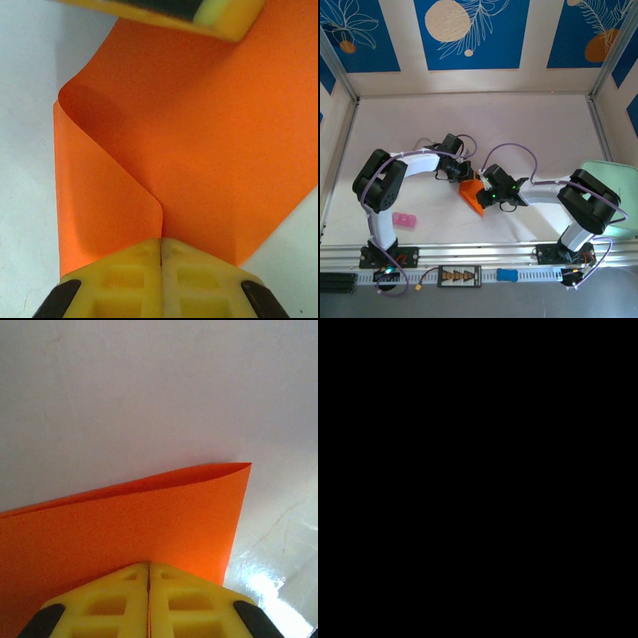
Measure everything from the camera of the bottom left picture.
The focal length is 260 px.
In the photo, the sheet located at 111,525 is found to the left of the gripper.
